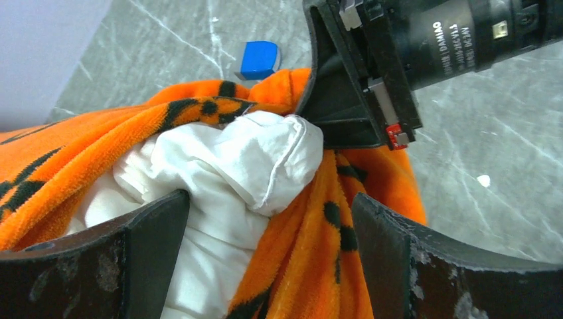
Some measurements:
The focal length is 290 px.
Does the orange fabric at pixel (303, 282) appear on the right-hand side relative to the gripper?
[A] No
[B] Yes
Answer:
B
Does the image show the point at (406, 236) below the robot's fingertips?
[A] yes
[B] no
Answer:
A
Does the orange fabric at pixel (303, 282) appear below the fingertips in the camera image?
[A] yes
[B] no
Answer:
A
